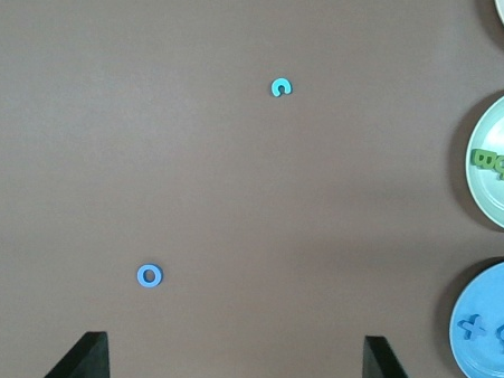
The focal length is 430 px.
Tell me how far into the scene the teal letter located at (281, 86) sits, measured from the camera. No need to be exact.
570 mm
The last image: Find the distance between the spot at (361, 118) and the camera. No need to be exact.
577 mm
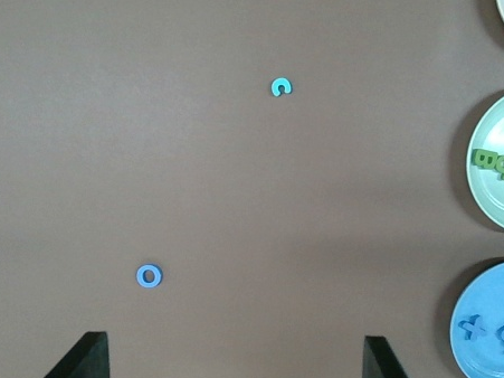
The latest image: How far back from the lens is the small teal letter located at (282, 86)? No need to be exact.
567 mm
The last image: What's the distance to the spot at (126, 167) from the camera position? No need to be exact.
586 mm
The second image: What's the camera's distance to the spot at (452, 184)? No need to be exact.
582 mm
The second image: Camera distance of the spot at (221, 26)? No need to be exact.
564 mm
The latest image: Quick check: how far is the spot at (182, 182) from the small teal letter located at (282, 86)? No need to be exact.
185 mm
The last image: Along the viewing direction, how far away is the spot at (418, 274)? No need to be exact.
596 mm
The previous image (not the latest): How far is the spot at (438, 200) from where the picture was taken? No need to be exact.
587 mm
